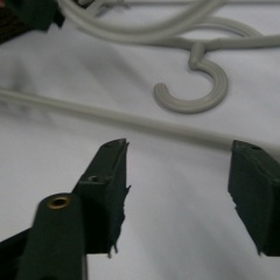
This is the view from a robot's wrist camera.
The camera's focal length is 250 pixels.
1. Of the spot at <168, 122> and the spot at <204, 209>, which has the smaller depth?
spot at <204, 209>
2. From the camera, how far is the hook at <218, 84>, in inches? Number only.
8.3
3. Is the separation between the spot at <141, 114> and the camera under 10 inches? True or false?
true
4. depth of the spot at <163, 140>
Use inches. Number only.
7.6
5. How much distance lies between the hook at <218, 84> and the spot at <141, 114>, point to point, in inches? Number only.
2.8
6. What's the distance between the spot at <4, 140> and the spot at <168, 122>, in inches? Number only.
5.7
7. What's the as-the-crow-flies distance from the spot at <163, 140> to the spot at <230, 72>, in inches? Number only.
3.6
8. How far away does the spot at <230, 72> sit from the point where this was shot, in inches? Number only.
8.7
